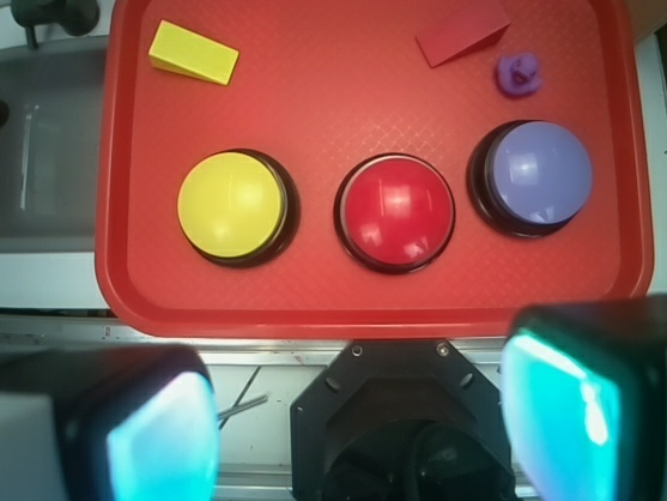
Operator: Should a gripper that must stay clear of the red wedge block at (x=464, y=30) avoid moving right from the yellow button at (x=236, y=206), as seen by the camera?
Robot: yes
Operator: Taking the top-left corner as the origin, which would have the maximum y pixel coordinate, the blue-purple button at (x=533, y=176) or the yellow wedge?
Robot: the blue-purple button
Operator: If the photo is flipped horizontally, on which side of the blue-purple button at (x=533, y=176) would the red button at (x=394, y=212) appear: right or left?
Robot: right
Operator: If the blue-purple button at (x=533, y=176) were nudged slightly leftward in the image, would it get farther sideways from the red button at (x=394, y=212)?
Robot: no
